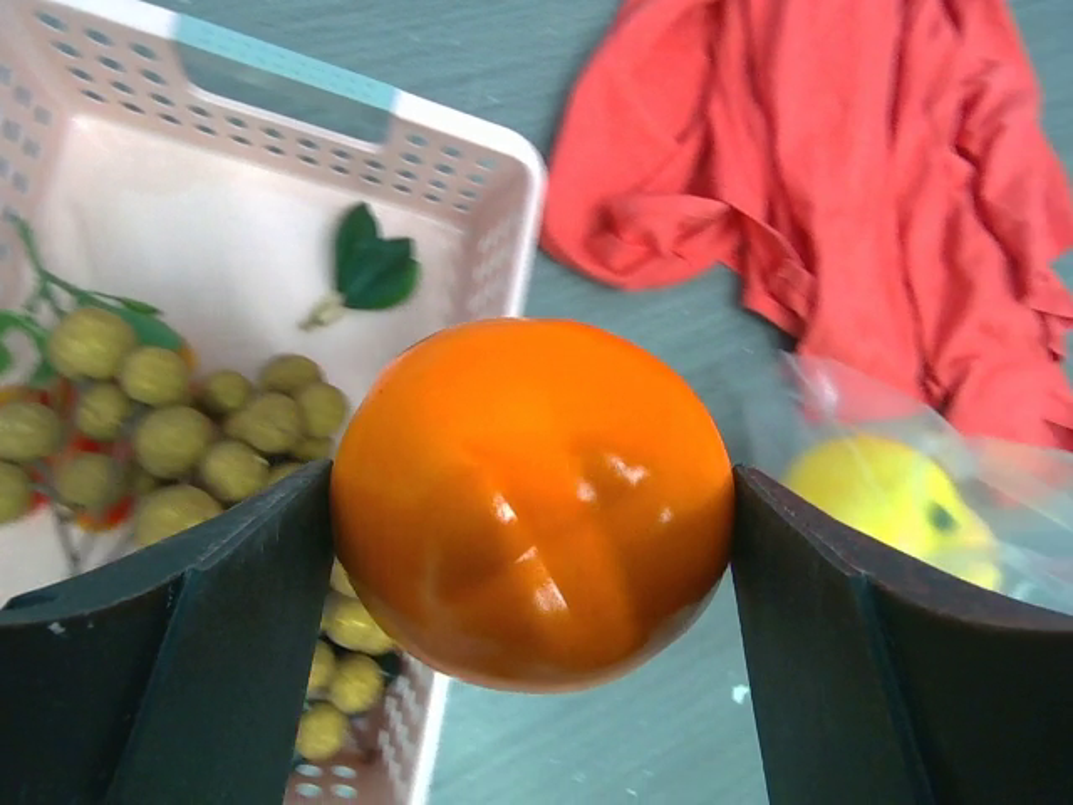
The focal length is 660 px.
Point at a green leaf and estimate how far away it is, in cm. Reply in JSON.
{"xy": [373, 269], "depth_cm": 31.9}
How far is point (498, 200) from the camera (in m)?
0.297
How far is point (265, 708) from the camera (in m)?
0.106
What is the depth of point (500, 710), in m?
0.337
